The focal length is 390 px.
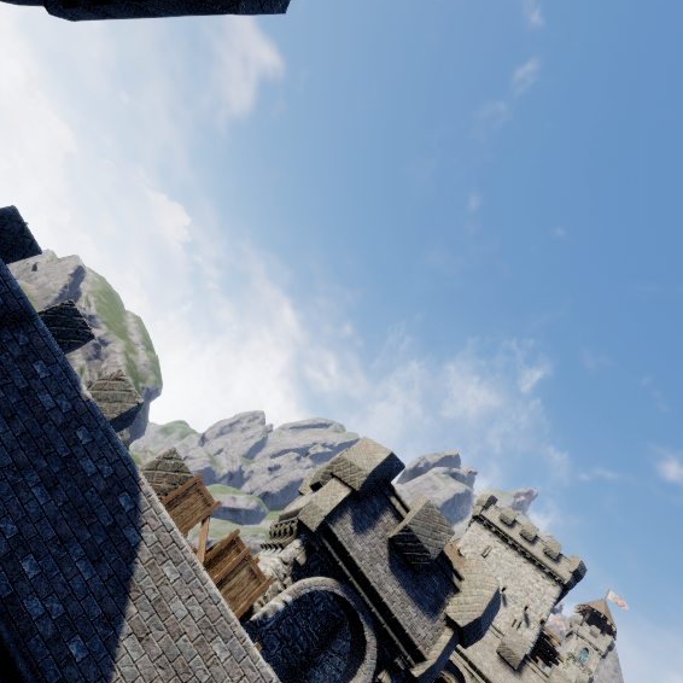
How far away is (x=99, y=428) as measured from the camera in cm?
742

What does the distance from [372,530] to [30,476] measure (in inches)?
362

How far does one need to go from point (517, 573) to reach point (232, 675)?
1688 inches

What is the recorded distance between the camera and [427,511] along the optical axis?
1263 centimetres

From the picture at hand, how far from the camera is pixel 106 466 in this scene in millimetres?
7186

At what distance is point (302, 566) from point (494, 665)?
2177cm

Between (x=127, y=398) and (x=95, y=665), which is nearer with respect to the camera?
(x=95, y=665)

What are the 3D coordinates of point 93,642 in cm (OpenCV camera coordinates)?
(-386, 470, 609)

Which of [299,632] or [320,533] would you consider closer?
[320,533]

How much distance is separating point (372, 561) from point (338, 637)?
4.57m

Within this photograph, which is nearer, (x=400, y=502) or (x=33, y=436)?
(x=33, y=436)

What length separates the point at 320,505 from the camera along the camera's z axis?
12259 millimetres

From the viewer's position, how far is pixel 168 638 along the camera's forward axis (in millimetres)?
6386

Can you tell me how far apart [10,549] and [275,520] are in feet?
37.0

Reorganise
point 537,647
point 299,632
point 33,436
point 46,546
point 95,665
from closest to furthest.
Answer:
point 95,665 < point 46,546 < point 33,436 < point 299,632 < point 537,647

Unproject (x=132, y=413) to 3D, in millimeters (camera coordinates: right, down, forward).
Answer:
(-6425, 2217, 11993)

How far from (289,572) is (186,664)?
5.48 meters

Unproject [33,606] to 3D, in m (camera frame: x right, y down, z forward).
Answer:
(-4.76, 4.10, 6.06)

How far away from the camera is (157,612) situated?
6492 millimetres

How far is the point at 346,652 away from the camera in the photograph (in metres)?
12.7

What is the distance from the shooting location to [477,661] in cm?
2458

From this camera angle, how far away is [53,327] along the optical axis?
1181cm

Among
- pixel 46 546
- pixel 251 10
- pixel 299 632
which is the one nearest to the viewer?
pixel 46 546
